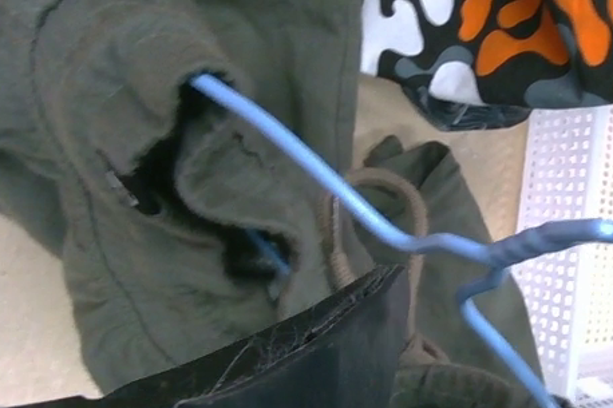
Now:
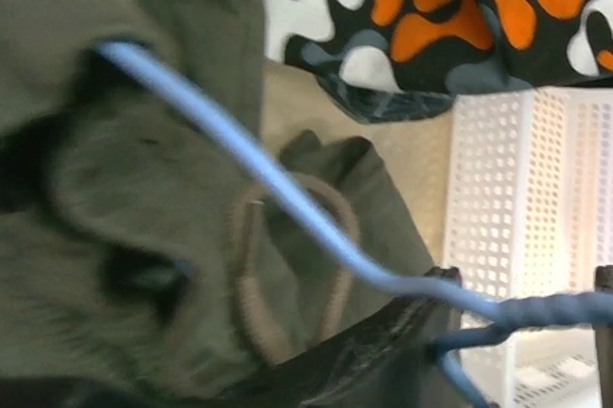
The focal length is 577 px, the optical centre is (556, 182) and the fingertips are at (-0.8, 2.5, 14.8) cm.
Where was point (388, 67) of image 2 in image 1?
[473, 81]
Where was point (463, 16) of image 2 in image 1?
[542, 33]
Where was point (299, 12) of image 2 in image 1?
[392, 29]
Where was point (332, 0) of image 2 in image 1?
[422, 17]
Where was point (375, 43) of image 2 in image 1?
[462, 58]
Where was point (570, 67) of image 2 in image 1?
out of view
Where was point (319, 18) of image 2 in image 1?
[410, 34]
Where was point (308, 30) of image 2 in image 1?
[401, 45]
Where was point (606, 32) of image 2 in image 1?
out of view
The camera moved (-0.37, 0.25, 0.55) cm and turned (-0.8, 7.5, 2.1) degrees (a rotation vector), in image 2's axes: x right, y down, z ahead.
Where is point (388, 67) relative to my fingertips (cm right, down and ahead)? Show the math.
Same point in image 1: (473, 81)
Lens distortion: small
With the camera's turn undone = (473, 81) rotated by (0.8, -7.5, -2.1) degrees = (390, 74)
Disparity in y = 74 - 67 = 7 px, too small to triangulate
Estimated depth: about 29.2 cm
Right of the camera = (x - centre x) * depth / focal length = (388 - 556) * 29.2 / 577 = -8.5 cm
Down from the camera = (y - centre y) * depth / focal length = (67 - 182) * 29.2 / 577 = -5.8 cm
From the fingertips = (right, down, depth) - fingertips = (-8.5, -5.8, 29.2) - (-0.8, 2.5, 14.8) = (-7.7, -8.3, 14.4) cm
Between the fingers? no
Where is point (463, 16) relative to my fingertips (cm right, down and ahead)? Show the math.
Same point in image 1: (542, 33)
Lens distortion: small
With the camera's turn undone = (542, 33) rotated by (0.8, -7.5, -2.1) degrees = (460, 24)
Disparity in y = 24 - 16 = 8 px, too small to triangulate
Estimated depth: about 27.2 cm
Right of the camera = (x - centre x) * depth / focal length = (463 - 556) * 27.2 / 577 = -4.4 cm
Down from the camera = (y - centre y) * depth / focal length = (16 - 182) * 27.2 / 577 = -7.8 cm
From the fingertips = (right, down, depth) - fingertips = (-4.4, -7.8, 27.2) - (-0.8, 2.5, 14.8) = (-3.6, -10.3, 12.4) cm
Between the fingers? no
